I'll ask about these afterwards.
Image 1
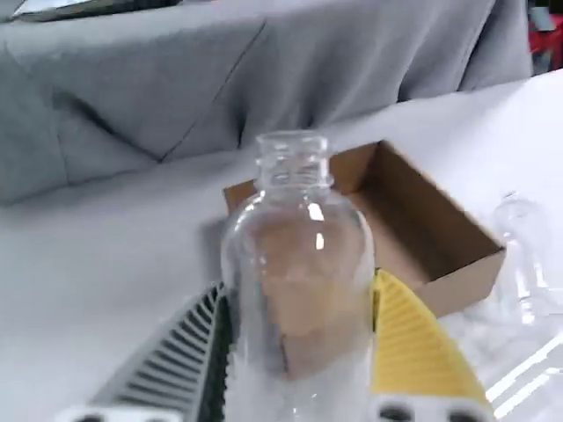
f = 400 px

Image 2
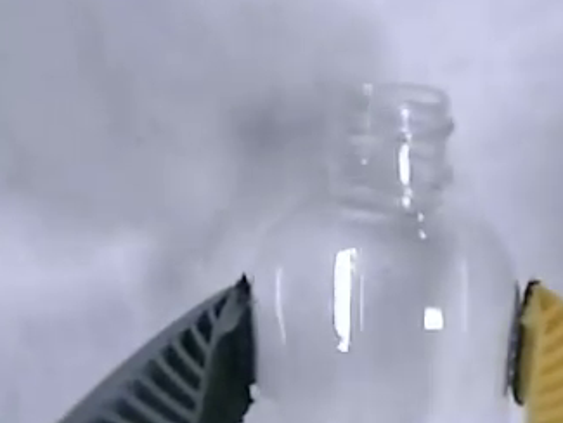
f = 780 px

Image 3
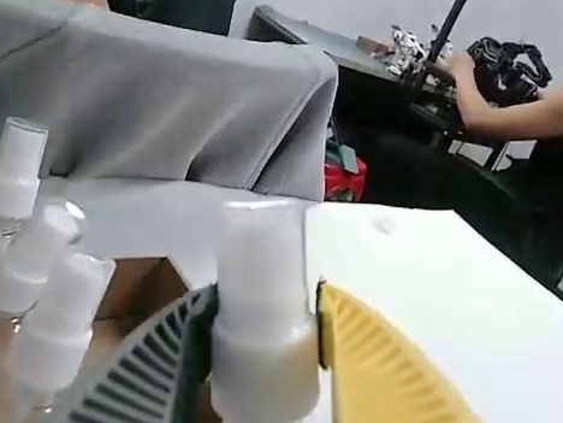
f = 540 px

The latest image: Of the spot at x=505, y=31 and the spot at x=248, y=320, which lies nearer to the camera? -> spot at x=248, y=320
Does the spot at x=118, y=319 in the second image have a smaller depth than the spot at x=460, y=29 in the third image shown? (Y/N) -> Y
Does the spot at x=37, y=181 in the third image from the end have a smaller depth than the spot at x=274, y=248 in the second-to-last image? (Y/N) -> N
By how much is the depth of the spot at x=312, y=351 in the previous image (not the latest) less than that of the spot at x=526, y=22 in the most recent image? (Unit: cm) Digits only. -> 262.3
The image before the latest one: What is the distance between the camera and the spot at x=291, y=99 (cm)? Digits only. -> 13.0
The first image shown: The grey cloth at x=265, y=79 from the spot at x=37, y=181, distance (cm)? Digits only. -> 27.4
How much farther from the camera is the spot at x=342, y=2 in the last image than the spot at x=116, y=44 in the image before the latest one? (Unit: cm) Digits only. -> 245.3
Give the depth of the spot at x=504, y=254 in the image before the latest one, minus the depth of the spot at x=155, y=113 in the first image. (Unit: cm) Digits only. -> -25.4
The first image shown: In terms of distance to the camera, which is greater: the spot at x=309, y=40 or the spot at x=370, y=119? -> spot at x=370, y=119
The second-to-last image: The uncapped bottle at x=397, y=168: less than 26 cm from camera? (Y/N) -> Y
